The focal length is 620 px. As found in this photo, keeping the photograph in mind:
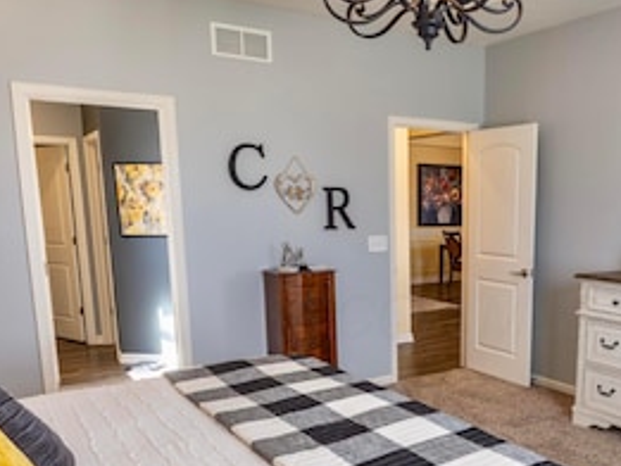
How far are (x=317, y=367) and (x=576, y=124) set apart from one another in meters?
2.63

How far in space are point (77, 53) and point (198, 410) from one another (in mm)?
2355

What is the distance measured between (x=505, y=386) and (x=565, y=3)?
2623mm

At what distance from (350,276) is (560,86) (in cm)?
198

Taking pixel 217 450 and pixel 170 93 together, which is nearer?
pixel 217 450

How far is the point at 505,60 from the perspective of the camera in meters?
4.66

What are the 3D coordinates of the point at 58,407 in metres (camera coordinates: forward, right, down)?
(2.31, -0.84, 0.62)

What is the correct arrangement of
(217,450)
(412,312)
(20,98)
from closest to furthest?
(217,450)
(20,98)
(412,312)

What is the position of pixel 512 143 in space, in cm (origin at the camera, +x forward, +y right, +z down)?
(436, 147, -64)

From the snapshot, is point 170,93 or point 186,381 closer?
point 186,381

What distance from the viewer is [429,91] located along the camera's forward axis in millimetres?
4671

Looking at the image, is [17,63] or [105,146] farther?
[105,146]

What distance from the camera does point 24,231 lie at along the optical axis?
3.72 metres

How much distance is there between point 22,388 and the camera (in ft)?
12.3

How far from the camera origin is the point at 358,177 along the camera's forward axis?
14.7ft

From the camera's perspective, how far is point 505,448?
161 centimetres

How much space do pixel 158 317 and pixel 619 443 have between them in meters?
3.72

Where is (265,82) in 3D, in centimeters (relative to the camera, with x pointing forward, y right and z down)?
(421, -23, -92)

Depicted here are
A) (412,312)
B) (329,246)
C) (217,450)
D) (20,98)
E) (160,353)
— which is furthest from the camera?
(412,312)

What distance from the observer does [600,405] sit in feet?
10.9

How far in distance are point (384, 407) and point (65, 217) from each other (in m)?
5.00

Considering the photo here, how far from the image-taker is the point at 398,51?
179 inches

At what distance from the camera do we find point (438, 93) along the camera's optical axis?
471 cm
